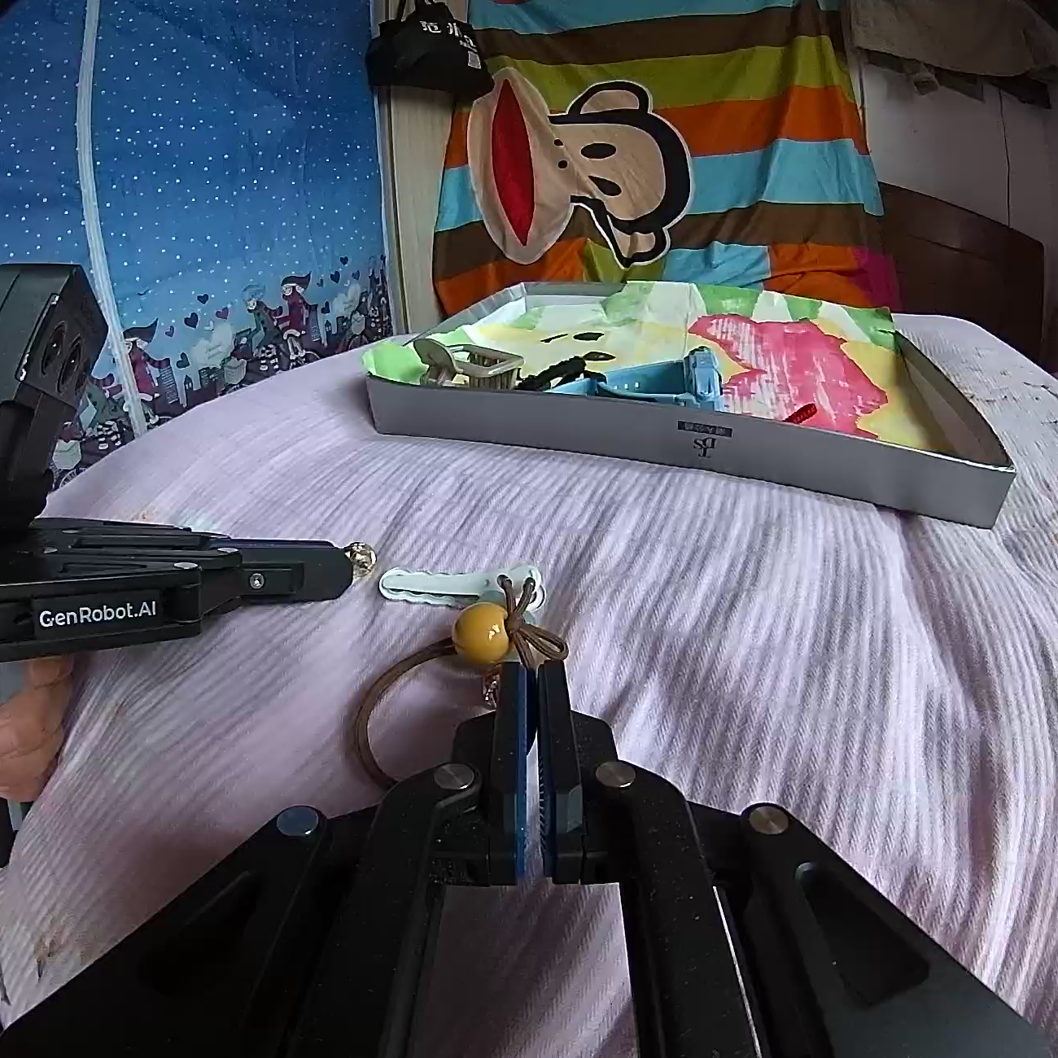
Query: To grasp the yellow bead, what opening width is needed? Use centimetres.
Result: 1.6 centimeters
